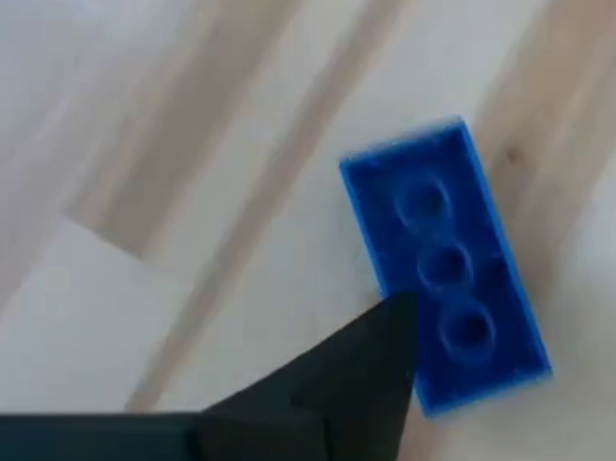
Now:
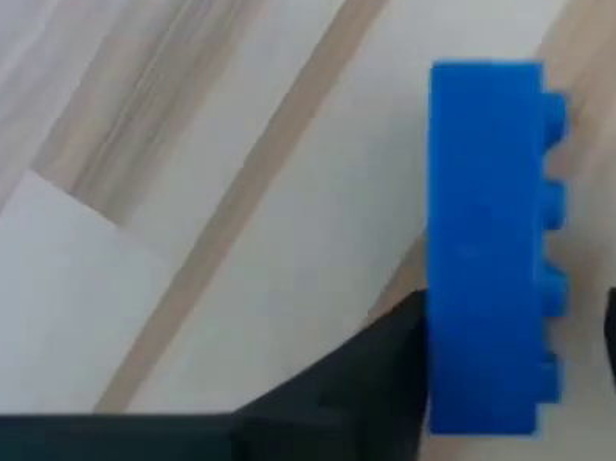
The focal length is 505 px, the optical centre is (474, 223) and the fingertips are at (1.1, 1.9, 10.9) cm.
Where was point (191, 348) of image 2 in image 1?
[203, 361]
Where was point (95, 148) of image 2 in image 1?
[119, 194]
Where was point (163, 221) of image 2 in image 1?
[177, 254]
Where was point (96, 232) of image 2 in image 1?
[121, 266]
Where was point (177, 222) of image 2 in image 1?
[189, 255]
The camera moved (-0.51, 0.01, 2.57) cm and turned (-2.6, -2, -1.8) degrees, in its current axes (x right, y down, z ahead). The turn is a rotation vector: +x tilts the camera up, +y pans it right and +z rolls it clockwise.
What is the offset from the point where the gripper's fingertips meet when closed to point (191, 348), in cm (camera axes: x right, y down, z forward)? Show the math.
Same point in image 1: (203, 361)
Lens distortion: small
With the camera's turn undone = (203, 361) rotated by (2.6, 2, 1.8) degrees = (224, 326)
Shift in x = 224 - 191 = 33 px
Pixels from centre = 224 - 474 = -250 px
Depth = (focal length · move right - pixels from centre · move ahead) / shift = (505 · (-0.51) - (-250) · 2.57) / 33 = (-257.55 - (-642.5)) / 33 = 384.95 / 33 = 11.7 cm
Right of the camera = (x - centre x) · depth / focal length = (191 - 474) · 11.7 / 505 = -6.6 cm
Down from the camera = (y - centre y) · depth / focal length = (348 - 223) · 11.7 / 505 = 2.9 cm
Offset = (right, down, depth) - fingertips = (-6.6, 2.9, 11.7) - (1.1, 1.9, 10.9) = (-7.7, 1.0, 0.8) cm
Is that point where the fingertips would close? no
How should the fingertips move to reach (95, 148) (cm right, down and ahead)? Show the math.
Same point in image 1: (119, 194)
Lens distortion: small
With the camera's turn undone = (119, 194) rotated by (2.6, 2, 1.8) degrees = (145, 161)
Shift in x = 145 - 95 = 50 px
Pixels from centre = 145 - 474 = -329 px
Depth = (focal length · move right - pixels from centre · move ahead) / shift = (505 · (-0.51) - (-329) · 2.57) / 50 = (-257.55 - (-845.53)) / 50 = 587.98 / 50 = 11.8 cm
Right of the camera ≈ -9.0 cm
Down from the camera ≈ -1.8 cm
Offset = (right, down, depth) - fingertips = (-9.0, -1.8, 11.8) - (1.1, 1.9, 10.9) = (-10.1, -3.7, 0.9) cm
Is that point where the fingertips would close? no
